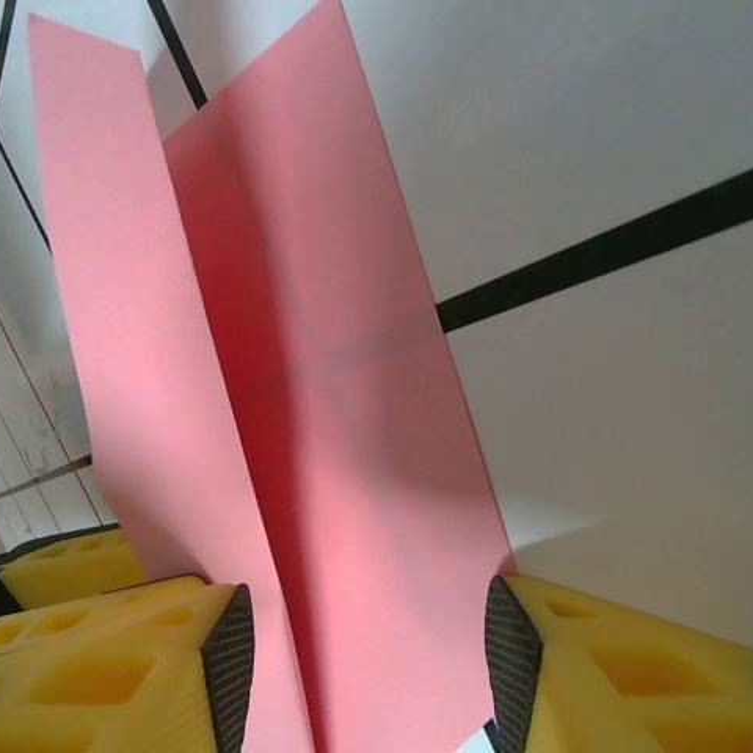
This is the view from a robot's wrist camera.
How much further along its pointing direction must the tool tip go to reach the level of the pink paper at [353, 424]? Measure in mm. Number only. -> 21
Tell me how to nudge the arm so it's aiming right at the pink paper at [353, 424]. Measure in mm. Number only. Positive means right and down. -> [-2, -21]
